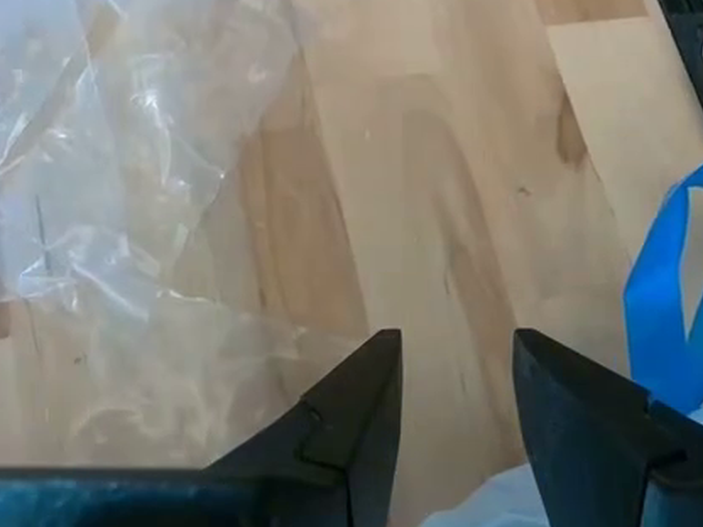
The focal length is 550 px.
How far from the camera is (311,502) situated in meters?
0.044

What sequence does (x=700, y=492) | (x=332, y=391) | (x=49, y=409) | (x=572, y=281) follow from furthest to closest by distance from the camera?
(x=572, y=281)
(x=49, y=409)
(x=332, y=391)
(x=700, y=492)

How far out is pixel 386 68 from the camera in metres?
0.178

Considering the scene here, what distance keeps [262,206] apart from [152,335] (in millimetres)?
46

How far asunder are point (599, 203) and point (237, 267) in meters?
0.117

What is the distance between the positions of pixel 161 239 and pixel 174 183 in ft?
0.055

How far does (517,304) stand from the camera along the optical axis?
0.535 ft

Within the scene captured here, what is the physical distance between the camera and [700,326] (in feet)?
0.428

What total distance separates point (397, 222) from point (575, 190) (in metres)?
0.062

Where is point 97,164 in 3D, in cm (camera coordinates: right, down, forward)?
(-7.1, -2.8, 16.0)

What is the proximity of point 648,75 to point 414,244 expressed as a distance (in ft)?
0.368

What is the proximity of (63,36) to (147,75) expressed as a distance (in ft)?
0.088

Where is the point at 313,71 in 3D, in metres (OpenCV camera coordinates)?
(-0.012, -0.061, 0.175)

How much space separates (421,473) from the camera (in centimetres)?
14.9

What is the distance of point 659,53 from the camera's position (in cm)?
19.3

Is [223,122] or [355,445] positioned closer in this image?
[355,445]

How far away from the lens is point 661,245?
12.8 centimetres

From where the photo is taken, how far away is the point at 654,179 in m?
0.179

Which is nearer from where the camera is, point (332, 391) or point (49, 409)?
point (332, 391)

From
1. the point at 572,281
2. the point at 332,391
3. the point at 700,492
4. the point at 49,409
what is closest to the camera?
the point at 700,492

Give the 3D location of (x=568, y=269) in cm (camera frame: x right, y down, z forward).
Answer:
(6.9, 0.2, 16.8)

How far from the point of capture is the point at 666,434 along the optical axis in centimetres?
6.0

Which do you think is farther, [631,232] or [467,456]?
[631,232]
